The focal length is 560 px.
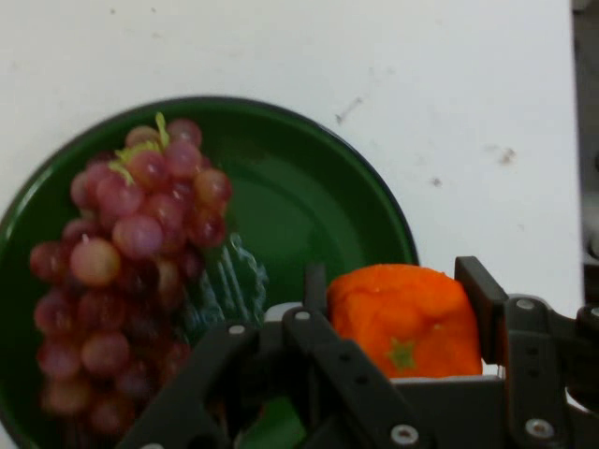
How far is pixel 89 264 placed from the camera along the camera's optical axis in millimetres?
240

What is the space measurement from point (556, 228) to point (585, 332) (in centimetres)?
21.5

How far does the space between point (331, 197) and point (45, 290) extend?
0.16 meters

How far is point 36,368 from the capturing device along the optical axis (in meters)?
0.28

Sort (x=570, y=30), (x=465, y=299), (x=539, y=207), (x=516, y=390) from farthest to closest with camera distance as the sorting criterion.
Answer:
1. (x=570, y=30)
2. (x=539, y=207)
3. (x=465, y=299)
4. (x=516, y=390)

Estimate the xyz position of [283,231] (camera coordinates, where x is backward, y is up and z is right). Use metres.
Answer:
(-0.323, -0.004, -0.010)

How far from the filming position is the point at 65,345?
0.826 feet

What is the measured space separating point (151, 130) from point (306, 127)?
0.08 meters

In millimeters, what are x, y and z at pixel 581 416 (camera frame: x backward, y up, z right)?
(-102, -35, 50)

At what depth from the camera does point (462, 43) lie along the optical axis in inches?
14.25

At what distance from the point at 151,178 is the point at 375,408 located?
0.20 meters

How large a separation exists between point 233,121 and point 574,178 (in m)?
0.21

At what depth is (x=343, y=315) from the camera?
17.2 centimetres

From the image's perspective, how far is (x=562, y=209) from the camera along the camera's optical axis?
13.35 inches

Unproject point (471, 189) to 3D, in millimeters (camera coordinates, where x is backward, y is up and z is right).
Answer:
(-339, 21, 102)

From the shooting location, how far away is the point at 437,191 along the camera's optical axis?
337 mm

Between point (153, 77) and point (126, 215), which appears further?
point (153, 77)

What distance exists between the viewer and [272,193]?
1.072 feet

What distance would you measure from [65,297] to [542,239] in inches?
10.21

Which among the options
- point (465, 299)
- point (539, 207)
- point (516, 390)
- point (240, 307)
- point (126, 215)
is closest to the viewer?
point (516, 390)

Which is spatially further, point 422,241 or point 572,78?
point 572,78

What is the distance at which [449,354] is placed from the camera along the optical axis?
0.532 ft

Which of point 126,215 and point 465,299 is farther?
point 126,215
